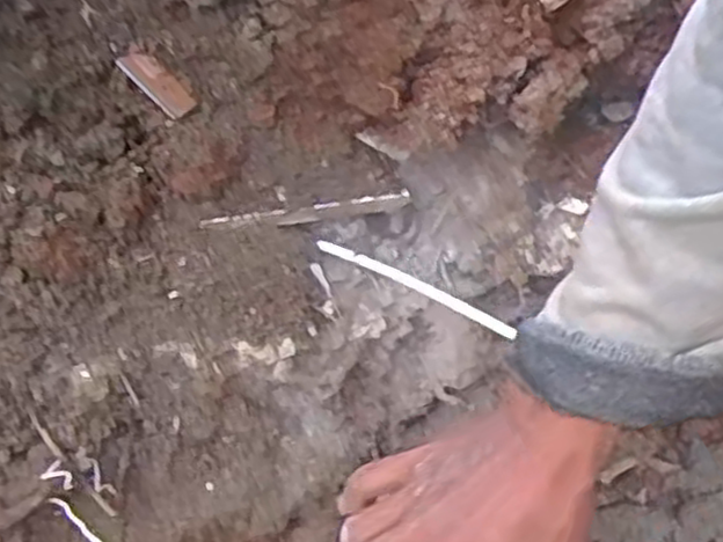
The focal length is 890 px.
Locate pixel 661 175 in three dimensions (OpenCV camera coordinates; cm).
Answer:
(11.4, -3.6, 33.3)

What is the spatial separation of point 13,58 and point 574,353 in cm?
28.3

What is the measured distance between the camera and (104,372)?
435 millimetres

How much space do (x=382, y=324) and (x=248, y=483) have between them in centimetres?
11.0

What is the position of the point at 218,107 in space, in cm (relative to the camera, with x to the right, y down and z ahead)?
(-6.8, -7.8, 42.6)

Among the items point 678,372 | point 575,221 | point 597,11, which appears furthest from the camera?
point 575,221

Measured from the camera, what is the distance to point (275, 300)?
436 mm

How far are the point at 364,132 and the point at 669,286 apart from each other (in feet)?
0.586

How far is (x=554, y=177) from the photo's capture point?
47.1cm

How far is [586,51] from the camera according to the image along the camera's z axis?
443 mm

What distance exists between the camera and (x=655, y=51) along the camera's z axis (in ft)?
1.448

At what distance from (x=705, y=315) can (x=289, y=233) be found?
20.2cm

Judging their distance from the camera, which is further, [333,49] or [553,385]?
[333,49]

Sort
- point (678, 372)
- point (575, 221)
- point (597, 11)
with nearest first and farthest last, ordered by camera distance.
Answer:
point (678, 372) < point (597, 11) < point (575, 221)

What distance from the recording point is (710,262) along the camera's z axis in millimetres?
328

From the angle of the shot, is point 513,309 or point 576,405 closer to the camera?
point 576,405

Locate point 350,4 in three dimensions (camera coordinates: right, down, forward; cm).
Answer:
(-0.5, -12.4, 41.2)

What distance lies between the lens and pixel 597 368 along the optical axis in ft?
1.183

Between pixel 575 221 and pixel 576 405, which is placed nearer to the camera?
pixel 576 405

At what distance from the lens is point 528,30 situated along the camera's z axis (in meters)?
0.425

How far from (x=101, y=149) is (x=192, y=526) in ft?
0.643

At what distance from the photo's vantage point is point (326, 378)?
0.474 meters

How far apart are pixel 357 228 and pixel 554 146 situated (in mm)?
114
